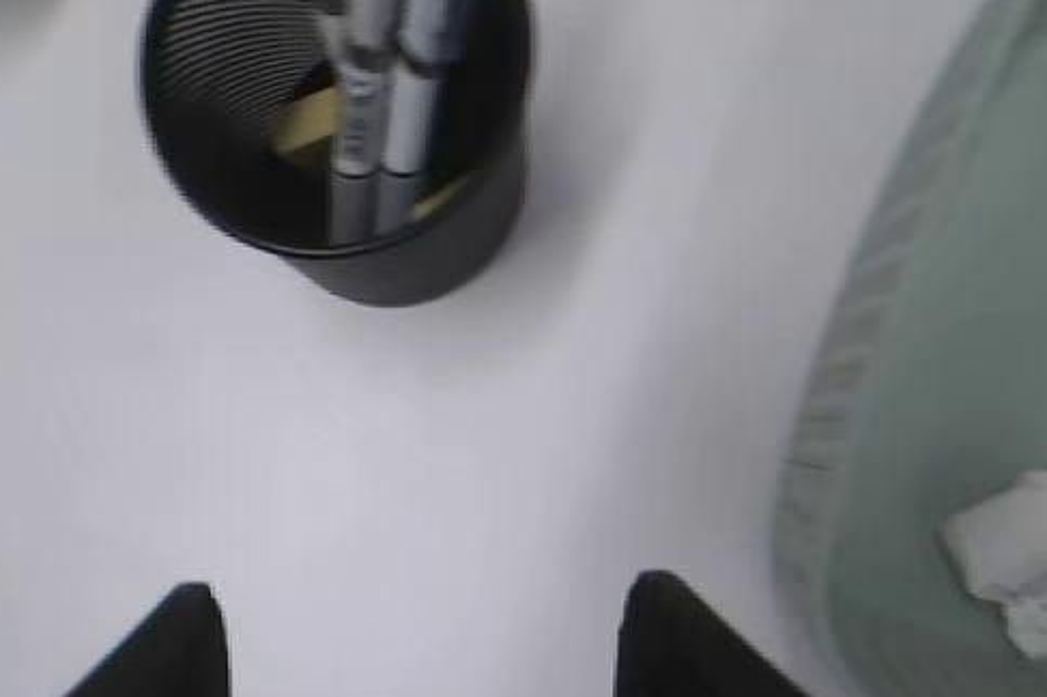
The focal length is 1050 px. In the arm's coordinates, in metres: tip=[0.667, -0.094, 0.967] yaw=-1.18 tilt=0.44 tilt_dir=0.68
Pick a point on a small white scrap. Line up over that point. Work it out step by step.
Small white scrap: at (1037, 549)
Spot straight below the gripper: (498, 526)
Gap right in the image ≈ 0.137 m
Gap up in the image ≈ -0.004 m
Image right, in the arm's axes = (cos(yaw), sin(yaw)) = (cos(-1.18), sin(-1.18)) = (0.381, -0.925)
Image up, in the arm's axes = (-sin(yaw), cos(yaw)) = (0.925, 0.381)
Move = gap right × image right + gap up × image up = 0.137 × (0.381, -0.925) + (-0.004) × (0.925, 0.381) = (0.048, -0.128) m
Goal = tip + move = (0.667, -0.094) + (0.048, -0.128) = (0.715, -0.222) m
Length of the move = √(0.048² + (-0.128)²) = 0.137 m
Lined up to begin with (within 0.02 m)? 0.137 ≥ 0.02, so no
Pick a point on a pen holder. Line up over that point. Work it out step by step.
Pen holder: at (239, 97)
Spot straight below the gripper: (498, 526)
Gap right in the image ≈ -0.061 m
Gap up in the image ≈ 0.109 m
Image right, in the arm's axes = (cos(yaw), sin(yaw)) = (cos(-1.18), sin(-1.18)) = (0.381, -0.925)
Image up, in the arm's axes = (-sin(yaw), cos(yaw)) = (0.925, 0.381)
Move = gap right × image right + gap up × image up = -0.061 × (0.381, -0.925) + 0.109 × (0.925, 0.381) = (0.078, 0.098) m
Goal = tip + move = (0.667, -0.094) + (0.078, 0.098) = (0.745, 0.004) m
Length of the move = √(0.078² + 0.098²) = 0.125 m
Lined up to begin with (within 0.02 m)? 0.125 ≥ 0.02, so no
